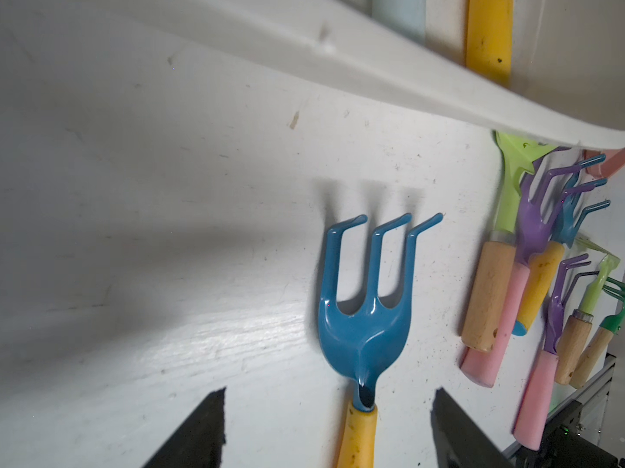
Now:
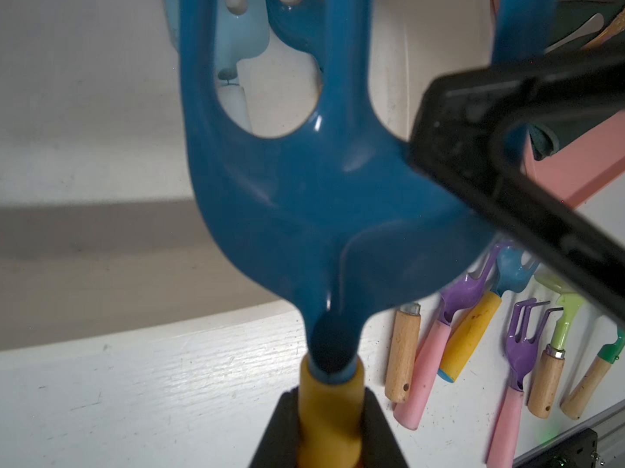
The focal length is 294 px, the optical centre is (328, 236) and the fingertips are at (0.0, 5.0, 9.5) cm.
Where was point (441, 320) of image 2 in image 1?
[520, 262]
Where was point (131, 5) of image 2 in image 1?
out of view
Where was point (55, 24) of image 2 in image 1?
out of view
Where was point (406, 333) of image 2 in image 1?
[501, 267]
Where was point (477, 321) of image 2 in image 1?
[546, 269]
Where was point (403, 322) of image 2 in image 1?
[498, 255]
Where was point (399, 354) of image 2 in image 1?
[492, 292]
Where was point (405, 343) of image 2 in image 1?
[499, 279]
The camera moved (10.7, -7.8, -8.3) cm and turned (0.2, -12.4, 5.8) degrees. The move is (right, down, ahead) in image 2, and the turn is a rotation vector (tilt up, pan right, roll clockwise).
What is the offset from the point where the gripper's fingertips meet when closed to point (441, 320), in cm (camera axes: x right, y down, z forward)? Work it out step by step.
In image 1: (520, 262)
Lens distortion: small
Corrected for the turn = (520, 262) rotated by (-0.2, 12.4, -5.8) degrees = (630, 241)
Disparity in x = 630 - 441 = 189 px
Pixels from centre = 630 - 328 = 302 px
Depth = (focal length * move right - pixels from centre * move ahead) / disparity = (294 * 10.7 - 302 * (-8.3)) / 189 = (3145.8 - (-2506.6)) / 189 = 5652.4 / 189 = 29.9 cm
Right of the camera: about 11.5 cm
Down from the camera: about 8.0 cm
Offset = (right, down, depth) - fingertips = (11.5, 8.0, 29.9) - (0.0, 5.0, 9.5) = (11.5, 3.0, 20.4) cm
Would the fingertips close on that exact spot? no
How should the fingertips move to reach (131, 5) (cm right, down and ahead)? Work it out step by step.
In image 1: out of view, so can't triangulate
Depth: about 18.3 cm
Right of the camera: about -12.3 cm
Down from the camera: about -13.5 cm
Offset = (right, down, depth) - fingertips = (-12.3, -13.5, 18.3) - (0.0, 5.0, 9.5) = (-12.3, -18.5, 8.8) cm
Would the fingertips close on that exact spot? no
